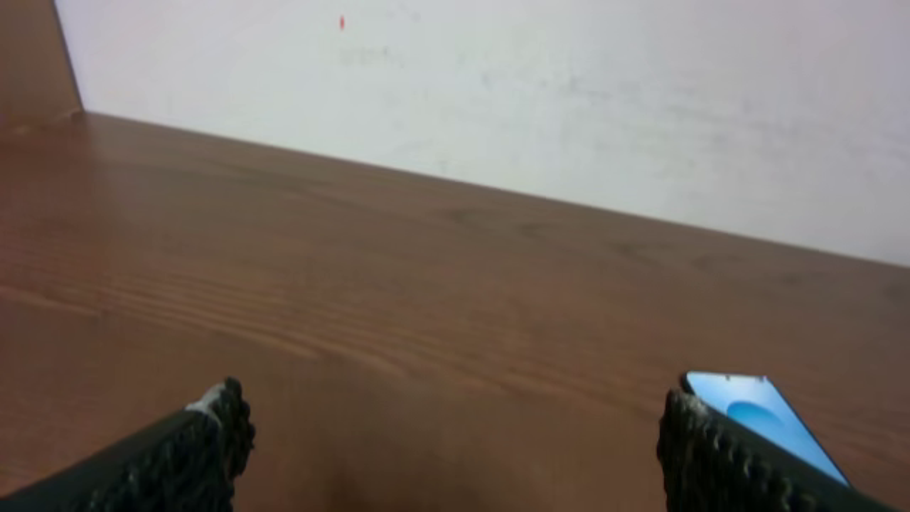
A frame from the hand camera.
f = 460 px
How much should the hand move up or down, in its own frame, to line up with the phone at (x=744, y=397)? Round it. Move the gripper 7 in down.
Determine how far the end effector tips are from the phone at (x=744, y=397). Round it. The gap is 13 in.
